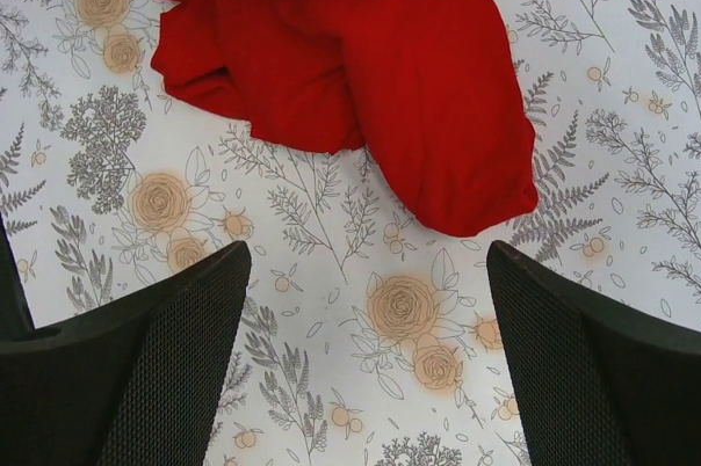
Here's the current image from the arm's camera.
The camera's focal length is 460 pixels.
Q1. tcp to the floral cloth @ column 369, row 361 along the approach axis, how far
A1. 2.0cm forward.

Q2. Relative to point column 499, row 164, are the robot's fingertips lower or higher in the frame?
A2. The robot's fingertips are lower in the frame.

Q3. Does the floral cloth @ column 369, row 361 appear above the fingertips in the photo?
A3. No.

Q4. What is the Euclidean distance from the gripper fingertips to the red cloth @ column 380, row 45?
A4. I estimate 11.1cm.

